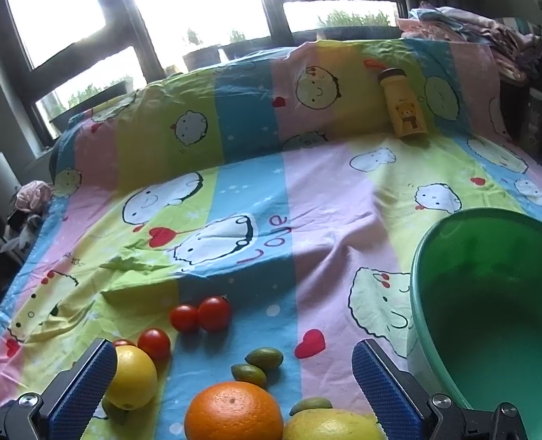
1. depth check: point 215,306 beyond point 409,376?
yes
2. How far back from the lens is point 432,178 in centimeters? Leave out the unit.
36.3
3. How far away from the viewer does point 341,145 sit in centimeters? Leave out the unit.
49.3
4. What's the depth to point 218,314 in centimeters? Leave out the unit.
23.6
